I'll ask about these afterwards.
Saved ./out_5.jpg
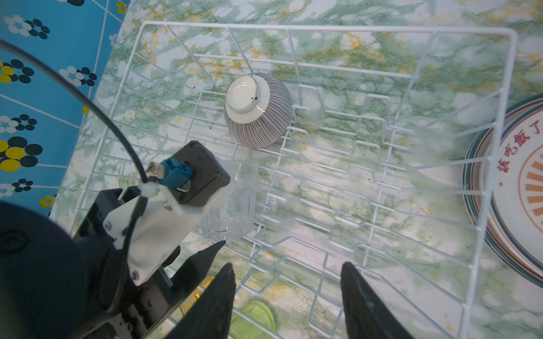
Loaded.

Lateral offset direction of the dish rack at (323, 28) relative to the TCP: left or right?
right
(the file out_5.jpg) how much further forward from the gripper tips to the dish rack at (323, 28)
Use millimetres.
around 182 mm
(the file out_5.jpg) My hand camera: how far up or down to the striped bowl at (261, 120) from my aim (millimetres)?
up: 22 mm
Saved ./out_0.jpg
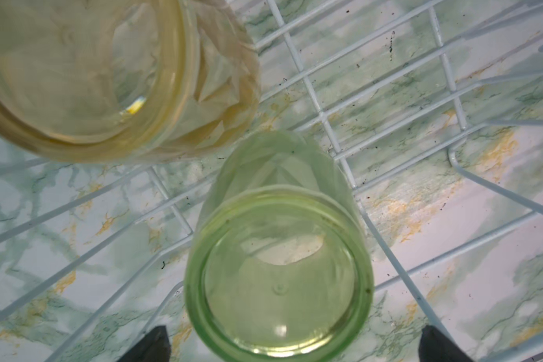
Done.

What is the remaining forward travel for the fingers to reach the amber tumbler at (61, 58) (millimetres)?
around 15 mm
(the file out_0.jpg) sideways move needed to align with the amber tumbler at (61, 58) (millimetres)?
left: 60 mm
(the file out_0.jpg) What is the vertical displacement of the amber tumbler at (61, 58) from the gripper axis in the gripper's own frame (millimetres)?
up: 85 mm
